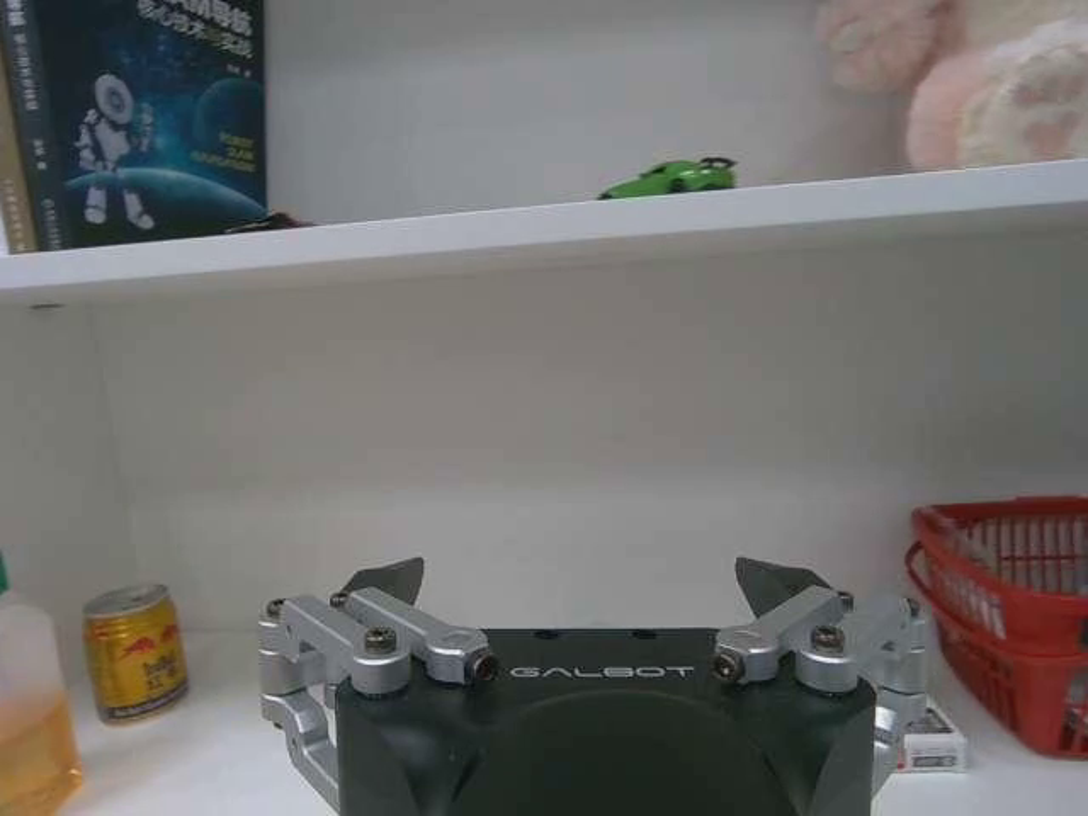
If you measured the yellow can with a tape, what would you get along its longest side? It's 10.0 centimetres long.
The red basket @ (1037,692) — depth? It's roughly 40.3 centimetres from the lens.
